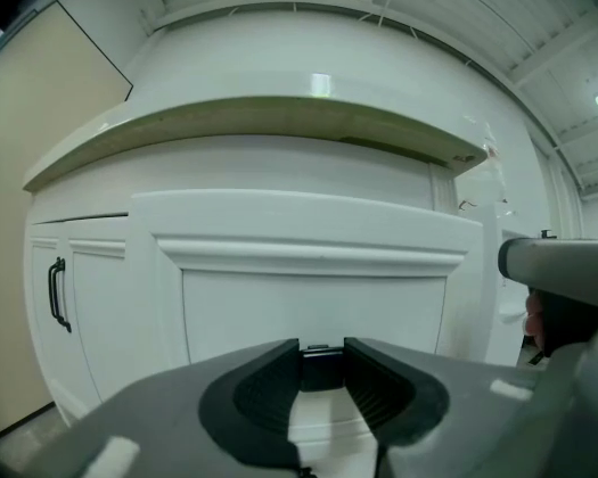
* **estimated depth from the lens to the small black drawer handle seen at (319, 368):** 9.6 centimeters.
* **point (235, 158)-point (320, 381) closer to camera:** Point (320, 381).
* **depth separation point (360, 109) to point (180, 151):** 4.3 centimeters.
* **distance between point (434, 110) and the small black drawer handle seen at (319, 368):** 27.5 centimeters.
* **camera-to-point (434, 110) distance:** 13.6 centimeters.
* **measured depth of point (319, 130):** 17.0 centimeters.
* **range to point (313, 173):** 17.8 centimeters.
